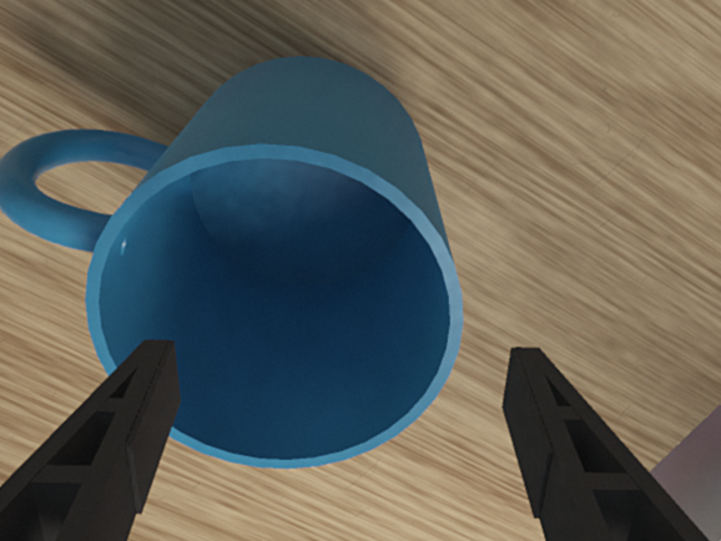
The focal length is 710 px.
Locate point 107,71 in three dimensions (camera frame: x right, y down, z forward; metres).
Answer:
(-0.083, -0.066, 0.233)

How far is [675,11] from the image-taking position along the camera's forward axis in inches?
8.81

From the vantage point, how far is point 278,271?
0.26 metres

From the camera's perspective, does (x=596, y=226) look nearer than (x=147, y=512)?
Yes

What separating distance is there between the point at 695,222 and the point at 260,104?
171 mm

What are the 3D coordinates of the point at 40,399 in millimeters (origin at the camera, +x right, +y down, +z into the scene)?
(-132, 53, 293)

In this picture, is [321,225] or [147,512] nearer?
[321,225]

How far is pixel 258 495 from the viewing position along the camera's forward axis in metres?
0.32

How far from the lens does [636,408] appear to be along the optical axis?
0.30 m

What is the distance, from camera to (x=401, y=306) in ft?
0.72

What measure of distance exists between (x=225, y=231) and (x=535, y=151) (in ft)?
0.37

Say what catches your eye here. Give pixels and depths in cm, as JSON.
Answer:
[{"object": "mug", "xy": [267, 262], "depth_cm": 26.0}]

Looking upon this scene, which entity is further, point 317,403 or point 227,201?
point 227,201

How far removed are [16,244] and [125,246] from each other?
0.11 m

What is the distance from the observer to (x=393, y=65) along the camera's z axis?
232 mm

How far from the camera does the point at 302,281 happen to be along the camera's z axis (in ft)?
0.86

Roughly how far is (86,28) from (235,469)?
0.616 feet

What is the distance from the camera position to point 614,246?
262 millimetres
